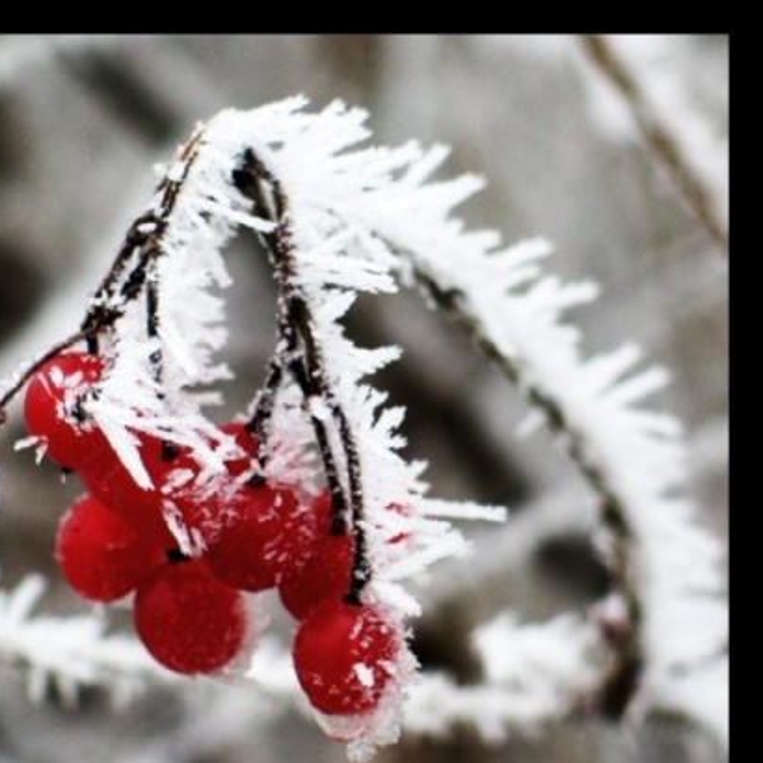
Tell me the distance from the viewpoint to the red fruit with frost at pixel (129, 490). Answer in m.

Approximately 0.120 metres.

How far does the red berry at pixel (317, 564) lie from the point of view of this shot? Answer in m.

Approximately 0.123 metres.

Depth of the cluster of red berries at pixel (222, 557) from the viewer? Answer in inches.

Approximately 4.8 inches.

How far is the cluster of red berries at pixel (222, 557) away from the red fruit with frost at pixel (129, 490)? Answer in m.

Approximately 0.008 metres.

